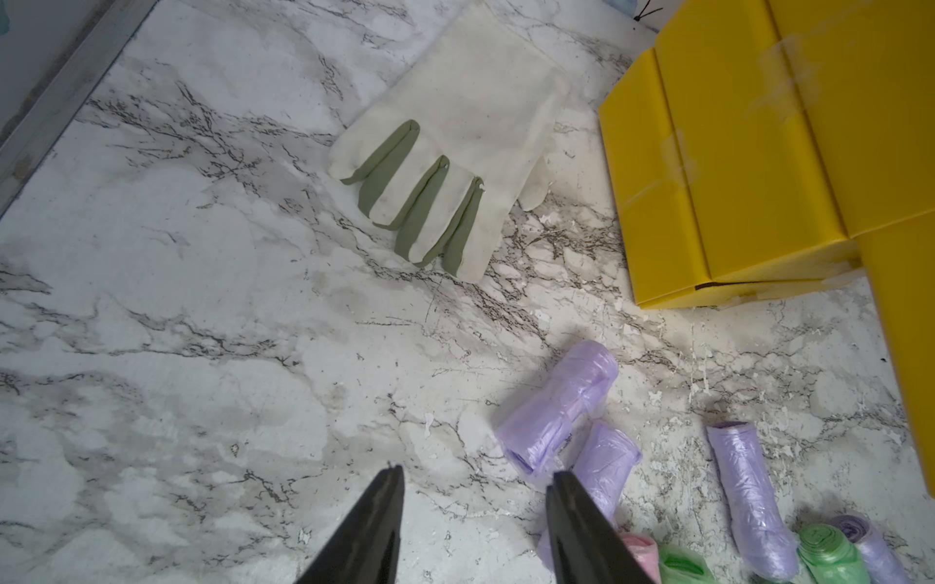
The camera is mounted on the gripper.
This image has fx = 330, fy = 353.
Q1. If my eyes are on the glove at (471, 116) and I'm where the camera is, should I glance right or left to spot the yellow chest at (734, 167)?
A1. right

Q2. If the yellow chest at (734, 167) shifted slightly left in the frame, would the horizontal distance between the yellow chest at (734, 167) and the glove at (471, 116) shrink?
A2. yes

